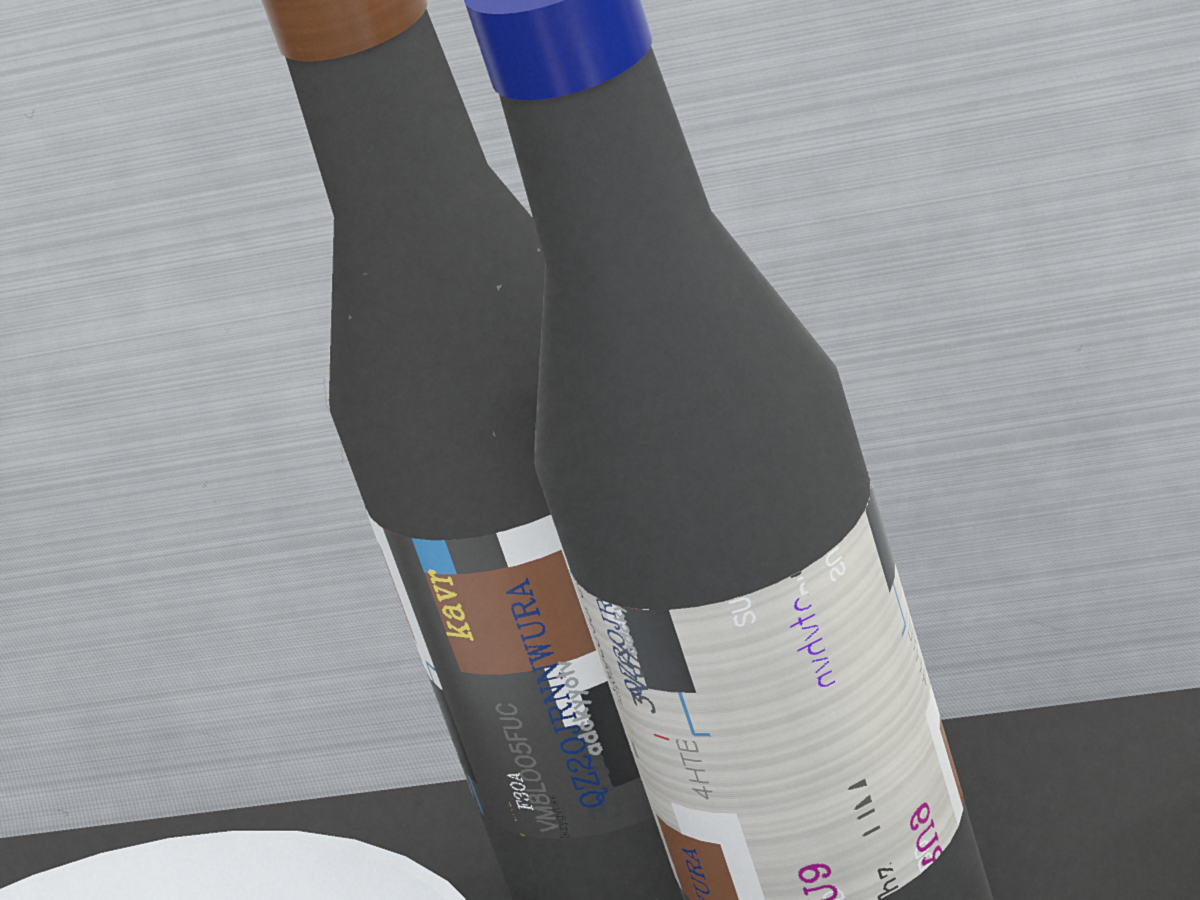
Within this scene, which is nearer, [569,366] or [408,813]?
[569,366]

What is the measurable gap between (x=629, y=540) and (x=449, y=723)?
107 millimetres

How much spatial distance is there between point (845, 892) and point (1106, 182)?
43.4 centimetres

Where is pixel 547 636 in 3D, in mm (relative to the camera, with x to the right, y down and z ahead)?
(-11, 37, 728)

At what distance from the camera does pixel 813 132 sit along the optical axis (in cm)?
109.9

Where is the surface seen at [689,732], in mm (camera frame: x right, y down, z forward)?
(17, 53, 688)

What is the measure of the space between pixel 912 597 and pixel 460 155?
510 mm

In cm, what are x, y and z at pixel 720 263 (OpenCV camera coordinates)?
(2.2, -3.4, 66.0)

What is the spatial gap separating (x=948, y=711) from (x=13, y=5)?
38.0 centimetres

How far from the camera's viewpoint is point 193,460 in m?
1.21

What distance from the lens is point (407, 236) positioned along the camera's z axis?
69.9 centimetres

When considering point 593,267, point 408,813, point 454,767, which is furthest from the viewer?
point 454,767

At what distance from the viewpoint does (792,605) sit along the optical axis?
0.67 meters

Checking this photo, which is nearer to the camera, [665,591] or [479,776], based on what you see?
[665,591]

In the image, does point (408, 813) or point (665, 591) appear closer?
point (665, 591)

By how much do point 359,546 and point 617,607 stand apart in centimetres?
54.0

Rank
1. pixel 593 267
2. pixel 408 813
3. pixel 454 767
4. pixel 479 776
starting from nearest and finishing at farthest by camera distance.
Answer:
pixel 593 267
pixel 479 776
pixel 408 813
pixel 454 767

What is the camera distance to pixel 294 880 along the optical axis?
29.82 inches

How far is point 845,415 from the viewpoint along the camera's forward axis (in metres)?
0.68

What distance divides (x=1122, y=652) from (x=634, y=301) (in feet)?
1.83

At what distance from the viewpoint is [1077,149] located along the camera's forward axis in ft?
3.56

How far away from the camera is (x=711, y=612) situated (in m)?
0.67

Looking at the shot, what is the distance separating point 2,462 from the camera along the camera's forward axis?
122.2 centimetres
